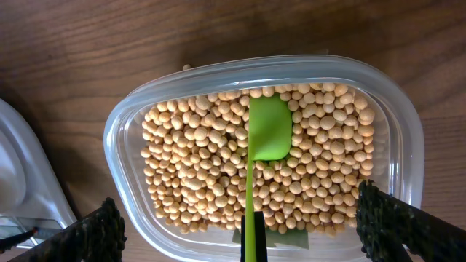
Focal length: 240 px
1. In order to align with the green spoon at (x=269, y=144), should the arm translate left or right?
Right.
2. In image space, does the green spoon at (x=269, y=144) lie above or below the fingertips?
Above.
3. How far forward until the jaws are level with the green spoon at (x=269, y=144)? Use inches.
Around 1.8 in.
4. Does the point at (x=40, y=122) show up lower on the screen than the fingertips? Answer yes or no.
No.
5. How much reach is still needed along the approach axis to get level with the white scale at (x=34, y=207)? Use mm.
Around 131 mm.
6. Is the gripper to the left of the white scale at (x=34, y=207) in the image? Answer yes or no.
No.
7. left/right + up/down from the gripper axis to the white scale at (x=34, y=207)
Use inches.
8.8 in left; 4.7 in down.
